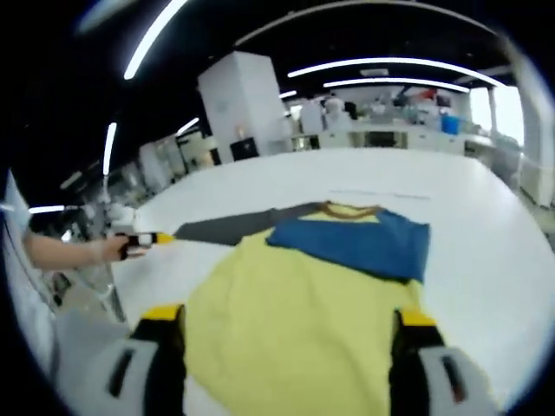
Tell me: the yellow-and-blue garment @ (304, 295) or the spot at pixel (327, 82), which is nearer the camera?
the yellow-and-blue garment @ (304, 295)
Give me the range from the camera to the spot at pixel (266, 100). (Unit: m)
2.581 m
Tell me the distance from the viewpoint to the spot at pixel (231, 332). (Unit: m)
0.200 m
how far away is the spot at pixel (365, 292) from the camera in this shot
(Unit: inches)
8.2 in
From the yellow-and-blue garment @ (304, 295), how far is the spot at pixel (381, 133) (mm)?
3333 mm
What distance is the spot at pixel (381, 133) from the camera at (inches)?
102.2 in
